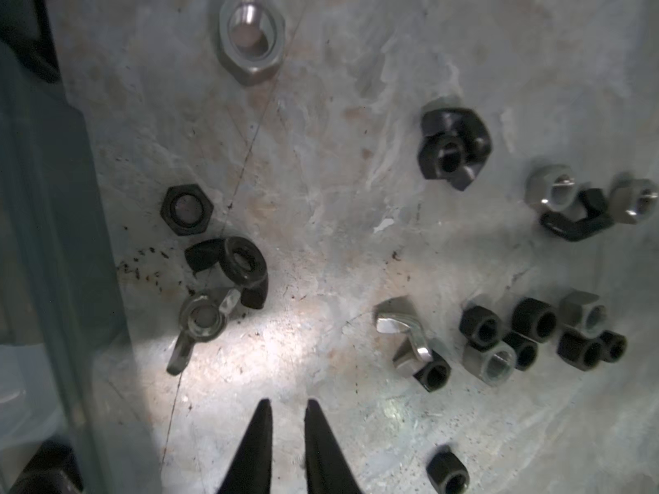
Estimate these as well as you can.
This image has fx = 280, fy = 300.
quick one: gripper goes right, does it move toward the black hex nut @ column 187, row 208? Nope
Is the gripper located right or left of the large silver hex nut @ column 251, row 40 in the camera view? right
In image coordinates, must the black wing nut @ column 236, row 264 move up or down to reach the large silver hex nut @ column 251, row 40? up
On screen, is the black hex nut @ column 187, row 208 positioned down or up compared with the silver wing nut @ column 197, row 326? up
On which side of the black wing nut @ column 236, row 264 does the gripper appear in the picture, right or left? right
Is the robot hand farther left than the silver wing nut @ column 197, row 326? Nope
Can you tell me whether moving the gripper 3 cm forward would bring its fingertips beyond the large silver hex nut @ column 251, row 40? Nope
